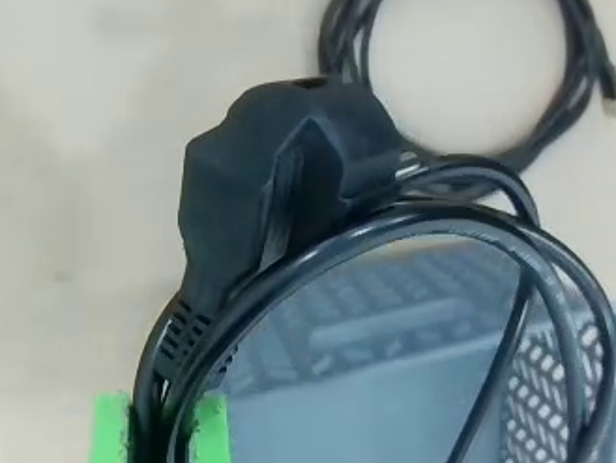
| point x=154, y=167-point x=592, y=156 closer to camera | point x=154, y=167 |
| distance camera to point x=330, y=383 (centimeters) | 26.8 |
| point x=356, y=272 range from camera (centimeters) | 38.1 |
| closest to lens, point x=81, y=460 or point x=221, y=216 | point x=221, y=216 |
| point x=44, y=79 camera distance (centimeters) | 31.8 |
